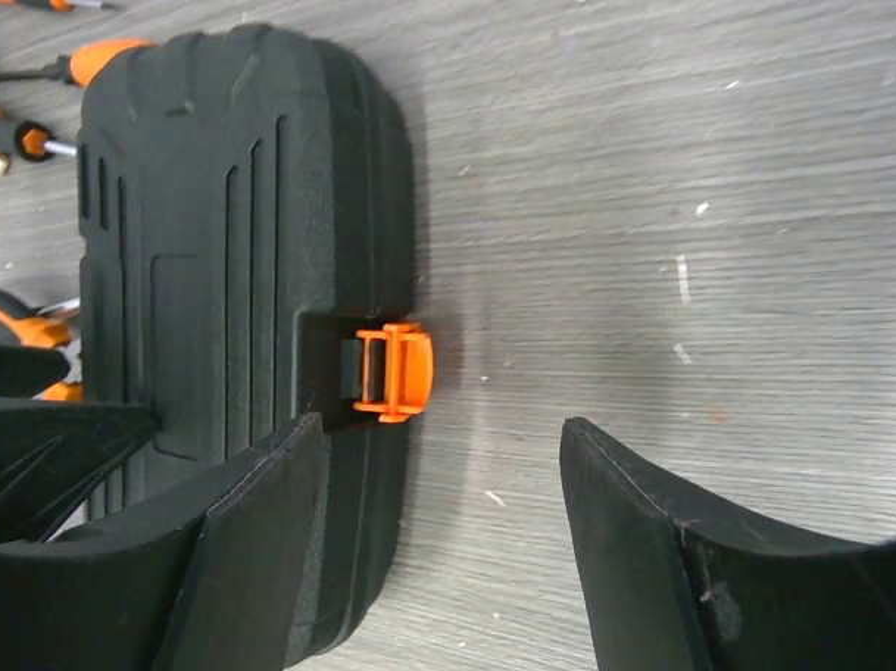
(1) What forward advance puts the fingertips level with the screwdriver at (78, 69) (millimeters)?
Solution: For the fingertips to be even with the screwdriver at (78, 69), the arm must advance 236 mm.
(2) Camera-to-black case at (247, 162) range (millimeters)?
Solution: From the lens, the black case is about 202 mm away.
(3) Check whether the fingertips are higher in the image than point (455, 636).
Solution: Yes.
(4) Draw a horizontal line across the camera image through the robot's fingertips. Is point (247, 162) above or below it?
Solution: Point (247, 162) appears above the robot's fingertips in the camera image.
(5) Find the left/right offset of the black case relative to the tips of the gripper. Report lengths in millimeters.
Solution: With respect to the gripper tips, the lateral displacement of the black case is 68 mm to the left.
